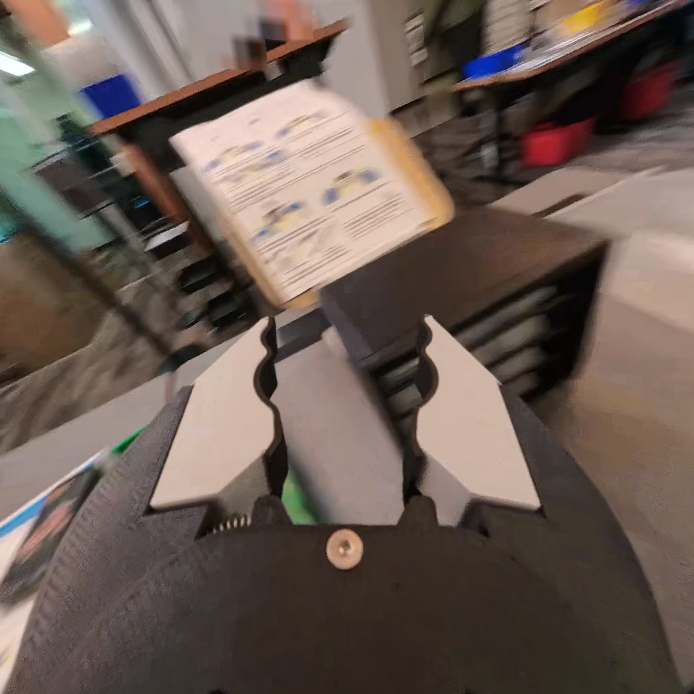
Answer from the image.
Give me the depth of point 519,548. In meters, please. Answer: 0.053 meters
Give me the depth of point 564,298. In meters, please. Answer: 0.296 meters
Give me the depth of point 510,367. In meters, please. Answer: 0.326 meters
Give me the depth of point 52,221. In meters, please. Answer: 3.631 meters
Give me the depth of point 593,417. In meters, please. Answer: 0.357 meters
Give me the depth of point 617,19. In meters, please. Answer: 1.967 meters
